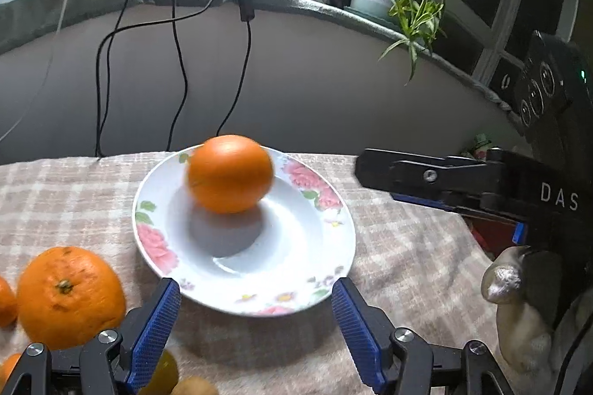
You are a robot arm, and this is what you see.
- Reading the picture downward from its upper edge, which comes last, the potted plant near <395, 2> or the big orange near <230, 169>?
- the big orange
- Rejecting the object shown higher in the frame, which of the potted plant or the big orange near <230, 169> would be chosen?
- the big orange
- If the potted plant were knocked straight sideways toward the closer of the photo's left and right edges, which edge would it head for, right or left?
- right
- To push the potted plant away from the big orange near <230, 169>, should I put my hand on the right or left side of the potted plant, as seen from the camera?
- left
